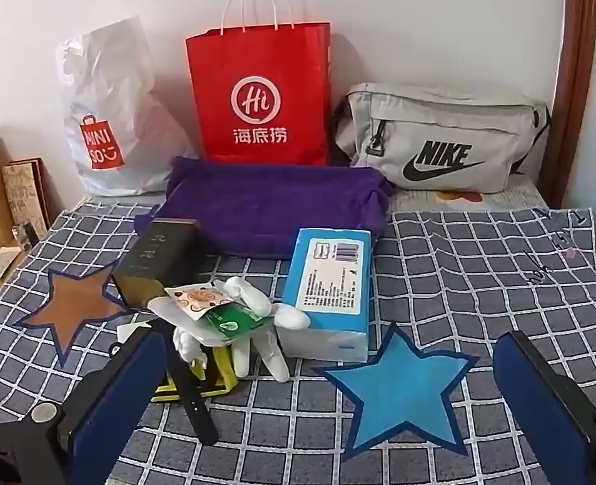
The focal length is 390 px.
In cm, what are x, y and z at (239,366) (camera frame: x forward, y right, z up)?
(36.5, -5.8, -12.2)

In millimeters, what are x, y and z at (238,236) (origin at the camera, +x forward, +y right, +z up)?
(519, -81, 7)

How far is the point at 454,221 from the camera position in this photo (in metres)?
0.571

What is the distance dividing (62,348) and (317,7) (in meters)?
0.685

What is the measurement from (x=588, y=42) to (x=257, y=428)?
2.708 ft

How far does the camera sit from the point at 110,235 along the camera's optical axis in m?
0.598

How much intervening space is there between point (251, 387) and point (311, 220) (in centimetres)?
29.3

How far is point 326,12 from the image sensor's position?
61.7cm

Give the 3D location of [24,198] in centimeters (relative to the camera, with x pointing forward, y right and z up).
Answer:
(89.1, -78.3, 11.2)

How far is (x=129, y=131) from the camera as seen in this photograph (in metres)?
0.583

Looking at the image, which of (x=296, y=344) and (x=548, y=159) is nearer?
(x=296, y=344)

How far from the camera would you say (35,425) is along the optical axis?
0.205ft

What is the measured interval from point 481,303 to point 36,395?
0.548 m

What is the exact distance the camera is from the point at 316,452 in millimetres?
311

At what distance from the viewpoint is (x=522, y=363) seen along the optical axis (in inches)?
3.32

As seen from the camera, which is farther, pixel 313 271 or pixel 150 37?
pixel 150 37

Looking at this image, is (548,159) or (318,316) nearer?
(318,316)

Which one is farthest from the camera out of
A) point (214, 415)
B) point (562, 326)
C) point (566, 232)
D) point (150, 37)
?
point (150, 37)

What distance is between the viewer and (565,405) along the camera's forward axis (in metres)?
0.065

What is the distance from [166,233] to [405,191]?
40.1 cm

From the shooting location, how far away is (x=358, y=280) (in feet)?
1.332

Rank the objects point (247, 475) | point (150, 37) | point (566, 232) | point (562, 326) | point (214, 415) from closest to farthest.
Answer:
1. point (247, 475)
2. point (214, 415)
3. point (562, 326)
4. point (566, 232)
5. point (150, 37)

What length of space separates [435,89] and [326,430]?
1.835ft
